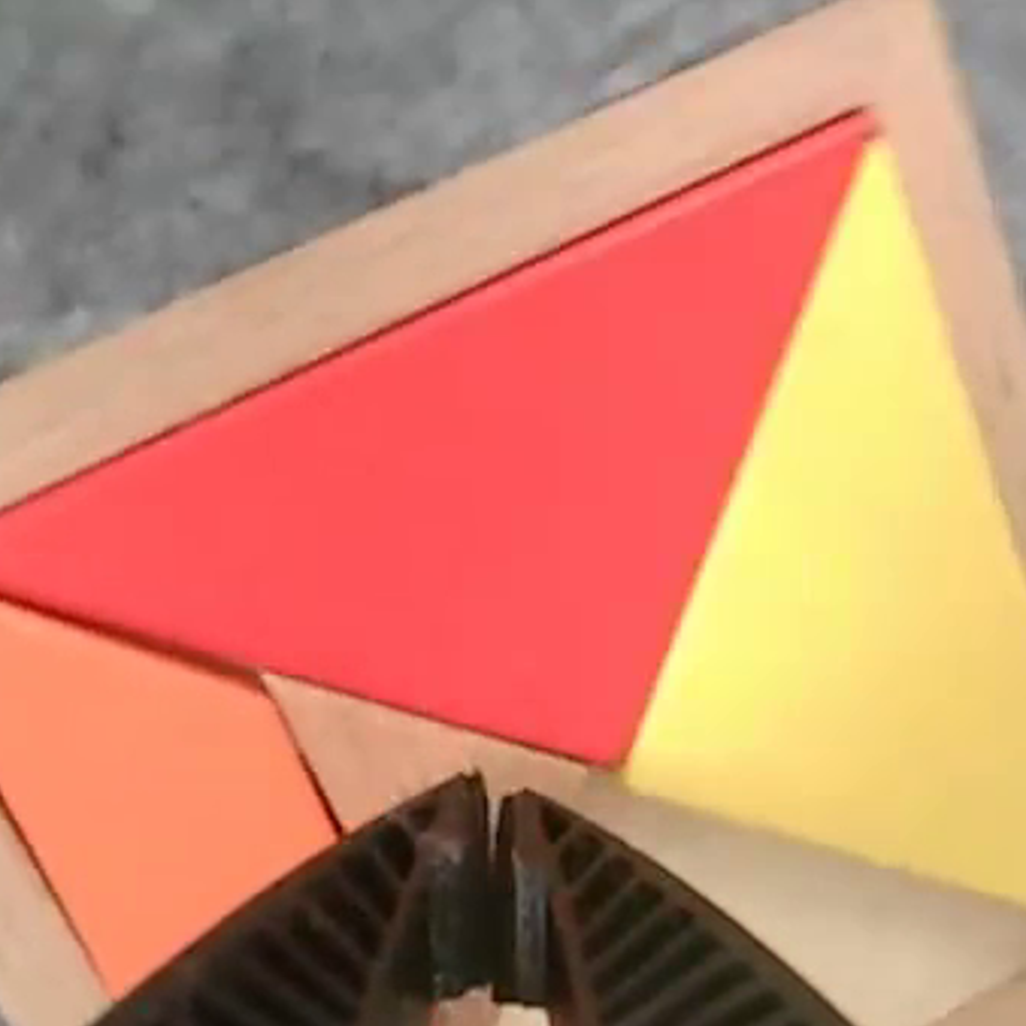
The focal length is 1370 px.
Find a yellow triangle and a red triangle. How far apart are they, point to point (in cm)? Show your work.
Yellow triangle: pixel (858, 694), depth ≈ 15.5 cm
Red triangle: pixel (455, 525), depth ≈ 14.0 cm
Gap across the image ≈ 4.8 cm
Depth gap = 15.5 - 14.0 = 1.5 cm
Distance = √(gap across the image² + depth gap²) = √(4.8² + 1.5²) = 5.0 cm
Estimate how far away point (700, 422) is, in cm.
14.4
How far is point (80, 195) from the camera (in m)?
0.14
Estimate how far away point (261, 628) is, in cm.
13.7
